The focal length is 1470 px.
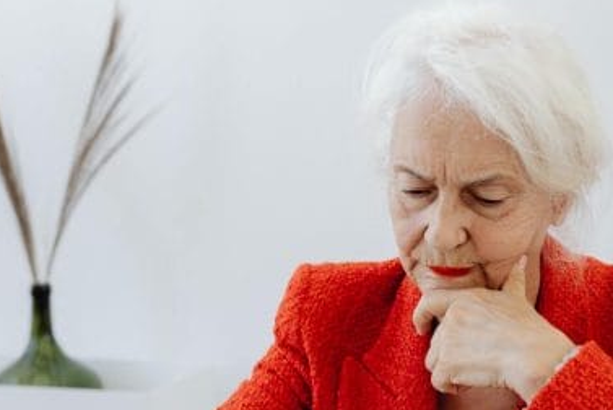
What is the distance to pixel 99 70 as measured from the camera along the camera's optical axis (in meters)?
2.72

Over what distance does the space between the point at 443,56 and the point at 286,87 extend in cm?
132

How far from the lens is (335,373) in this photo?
1489mm

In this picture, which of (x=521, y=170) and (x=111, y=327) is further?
(x=111, y=327)

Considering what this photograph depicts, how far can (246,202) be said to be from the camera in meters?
2.70

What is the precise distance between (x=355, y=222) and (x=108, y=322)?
1.78 feet

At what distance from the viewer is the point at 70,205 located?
9.05 feet

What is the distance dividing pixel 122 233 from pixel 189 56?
1.20 feet

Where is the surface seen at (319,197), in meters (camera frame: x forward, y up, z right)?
(2.65, 0.01, 0.02)

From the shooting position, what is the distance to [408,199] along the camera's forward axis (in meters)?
1.37

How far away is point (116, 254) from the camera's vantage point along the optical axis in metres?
2.81

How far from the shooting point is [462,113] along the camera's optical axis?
1.33 metres

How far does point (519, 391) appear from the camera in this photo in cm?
126

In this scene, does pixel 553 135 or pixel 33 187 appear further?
pixel 33 187

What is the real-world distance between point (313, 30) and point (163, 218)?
18.0 inches

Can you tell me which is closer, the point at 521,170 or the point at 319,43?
the point at 521,170

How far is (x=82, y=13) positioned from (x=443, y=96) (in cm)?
157

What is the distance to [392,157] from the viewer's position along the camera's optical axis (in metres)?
1.37

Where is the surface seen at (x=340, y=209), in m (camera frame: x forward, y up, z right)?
(2.64, -0.01, 0.06)

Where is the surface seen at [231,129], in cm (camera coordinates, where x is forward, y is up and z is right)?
(270, 14, -14)

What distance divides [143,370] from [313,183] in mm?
482
